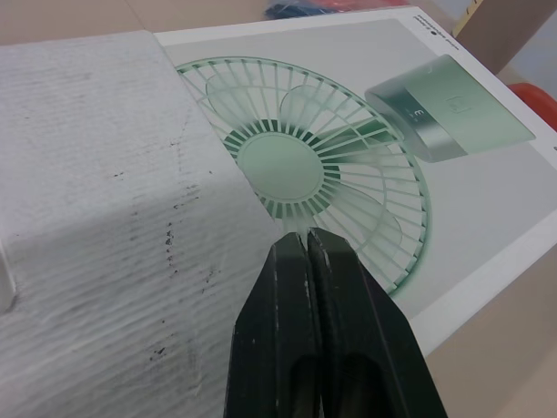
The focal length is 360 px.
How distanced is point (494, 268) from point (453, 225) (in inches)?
0.74

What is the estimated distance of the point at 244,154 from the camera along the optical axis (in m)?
0.119

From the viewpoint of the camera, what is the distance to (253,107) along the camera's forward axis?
13.2cm

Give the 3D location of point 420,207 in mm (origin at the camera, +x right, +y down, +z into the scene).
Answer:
(49, -1, 124)

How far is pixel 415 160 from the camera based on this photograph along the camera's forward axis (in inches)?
5.40

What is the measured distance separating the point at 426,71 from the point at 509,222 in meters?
0.087

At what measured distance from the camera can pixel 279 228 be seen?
0.106m

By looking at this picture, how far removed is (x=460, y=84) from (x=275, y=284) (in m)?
0.159

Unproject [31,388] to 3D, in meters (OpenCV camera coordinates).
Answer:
(-0.049, 0.036, 0.071)

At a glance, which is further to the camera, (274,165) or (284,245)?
(274,165)

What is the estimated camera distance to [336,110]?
14.3 cm

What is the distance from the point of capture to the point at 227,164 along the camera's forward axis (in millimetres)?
114

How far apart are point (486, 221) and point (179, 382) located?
11.4cm

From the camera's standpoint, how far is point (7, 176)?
0.311 ft

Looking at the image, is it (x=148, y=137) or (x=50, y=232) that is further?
(x=148, y=137)

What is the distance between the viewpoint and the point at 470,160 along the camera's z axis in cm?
14.6

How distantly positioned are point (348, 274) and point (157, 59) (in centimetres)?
11.0

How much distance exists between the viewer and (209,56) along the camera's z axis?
143 mm

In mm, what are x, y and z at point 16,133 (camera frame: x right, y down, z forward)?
(-76, -22, 103)

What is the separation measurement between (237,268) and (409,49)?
6.16 inches

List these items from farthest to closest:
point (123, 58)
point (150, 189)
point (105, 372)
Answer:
point (123, 58), point (150, 189), point (105, 372)

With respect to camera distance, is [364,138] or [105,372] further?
[364,138]

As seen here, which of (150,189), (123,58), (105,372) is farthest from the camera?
(123,58)
